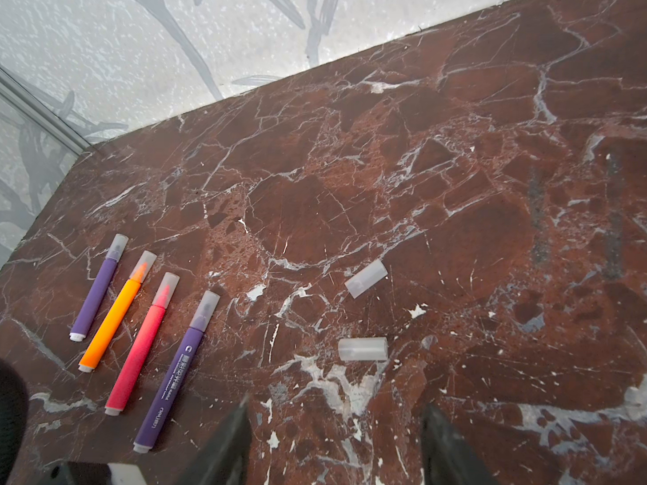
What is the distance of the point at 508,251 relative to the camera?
0.230m

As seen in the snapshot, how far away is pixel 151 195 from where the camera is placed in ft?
1.559

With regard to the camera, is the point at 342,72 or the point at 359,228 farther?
the point at 342,72

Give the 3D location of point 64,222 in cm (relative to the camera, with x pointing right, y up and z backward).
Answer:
(-45.4, 3.3, -53.9)

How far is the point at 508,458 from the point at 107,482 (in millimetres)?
208

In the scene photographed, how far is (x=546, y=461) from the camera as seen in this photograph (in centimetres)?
16.5

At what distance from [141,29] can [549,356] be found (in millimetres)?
685

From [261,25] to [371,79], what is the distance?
216 millimetres

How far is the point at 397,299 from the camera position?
0.245 meters

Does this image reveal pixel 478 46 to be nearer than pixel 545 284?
No

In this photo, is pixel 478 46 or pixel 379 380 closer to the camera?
pixel 379 380

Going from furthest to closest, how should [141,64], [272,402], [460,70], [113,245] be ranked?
[141,64] → [113,245] → [460,70] → [272,402]

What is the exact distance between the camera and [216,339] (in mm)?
292

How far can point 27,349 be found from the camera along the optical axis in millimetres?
396

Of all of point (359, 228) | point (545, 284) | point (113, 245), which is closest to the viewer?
point (545, 284)

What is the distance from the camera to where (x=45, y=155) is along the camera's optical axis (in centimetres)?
66.9

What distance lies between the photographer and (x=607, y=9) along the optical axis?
316 mm

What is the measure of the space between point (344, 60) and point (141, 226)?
38.1 cm

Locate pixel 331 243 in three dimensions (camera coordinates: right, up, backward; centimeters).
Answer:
(0.8, -0.1, -29.8)

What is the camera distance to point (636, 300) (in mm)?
185

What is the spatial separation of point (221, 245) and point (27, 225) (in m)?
0.557

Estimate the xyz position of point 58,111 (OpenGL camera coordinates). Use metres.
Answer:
(-0.568, 0.263, -0.661)

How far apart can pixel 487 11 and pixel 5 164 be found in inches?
34.81
